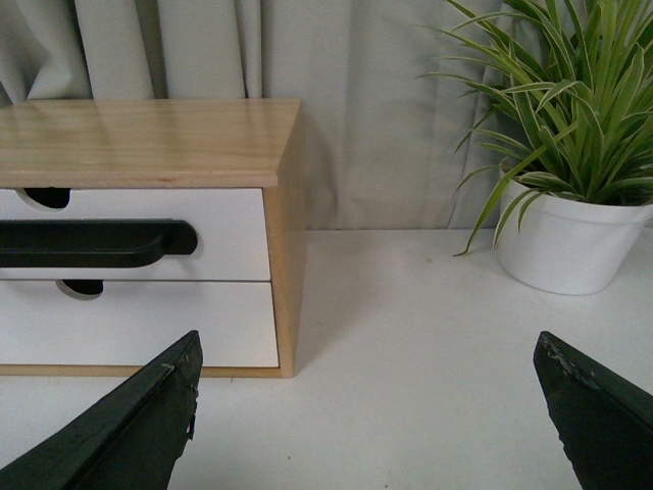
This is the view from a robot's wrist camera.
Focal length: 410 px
Should the TCP slide left or right to align with the potted plant?

right

Would the hand remain short of the potted plant following a 19 centimeters forward move along its axis?

yes

